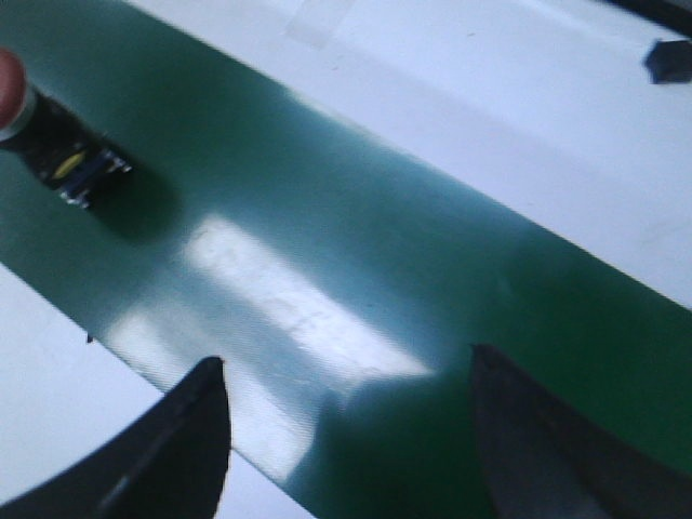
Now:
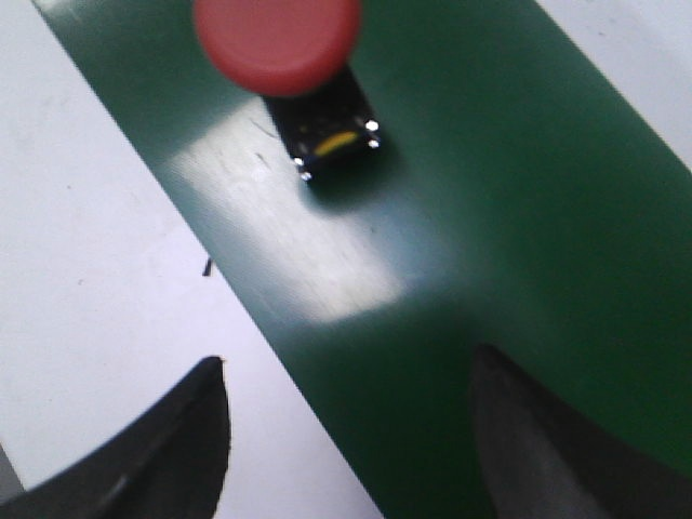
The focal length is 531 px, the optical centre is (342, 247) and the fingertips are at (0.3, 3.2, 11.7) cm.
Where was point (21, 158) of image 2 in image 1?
out of view
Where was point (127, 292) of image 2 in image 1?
[28, 379]
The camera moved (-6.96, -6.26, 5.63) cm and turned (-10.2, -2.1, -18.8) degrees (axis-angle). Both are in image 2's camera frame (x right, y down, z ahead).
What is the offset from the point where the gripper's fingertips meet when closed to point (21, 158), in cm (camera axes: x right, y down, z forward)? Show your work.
Match in image 1: out of view, so can't triangulate
Depth: about 27.8 cm
Right of the camera: about -16.6 cm
Down from the camera: about -4.6 cm
Offset = (right, down, depth) - fingertips = (-16.6, -4.6, 27.8) - (0.3, 3.2, 11.7) = (-16.9, -7.8, 16.1) cm
Between the fingers? no
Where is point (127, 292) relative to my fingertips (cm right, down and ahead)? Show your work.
Match in image 1: (28, 379)
Lens distortion: small
With the camera's turn undone = (28, 379) rotated by (10.2, 2.1, 18.8) degrees = (47, 181)
Parallax in y = 181 - 292 = -111 px
Pixels from centre = 181 - 247 = -66 px
Depth = (focal length * move down - pixels from centre * move ahead) / parallax = (531 * (-6.26) - (-66) * 5.63) / (-111) = (-3324.06 - (-371.58)) / (-111) = -2952.48 / (-111) = 26.6 cm
Right of the camera = (x - centre x) * depth / focal length = (127 - 342) * 26.6 / 531 = -10.8 cm
Down from the camera = (y - centre y) * depth / focal length = (292 - 247) * 26.6 / 531 = 2.3 cm
Offset = (right, down, depth) - fingertips = (-10.8, 2.3, 26.6) - (0.3, 3.2, 11.7) = (-11.1, -0.9, 14.9) cm
Between the fingers? no
